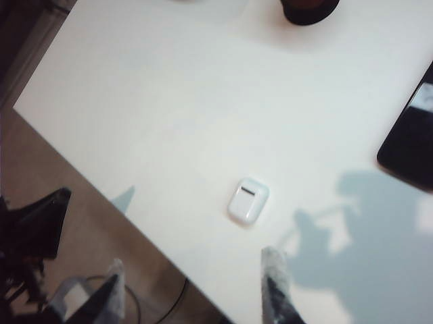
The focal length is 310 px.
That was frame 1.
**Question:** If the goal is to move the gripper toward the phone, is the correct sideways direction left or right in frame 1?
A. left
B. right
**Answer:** B

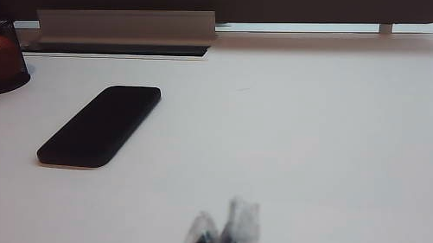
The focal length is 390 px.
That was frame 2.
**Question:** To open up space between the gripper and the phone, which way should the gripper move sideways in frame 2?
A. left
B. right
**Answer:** B

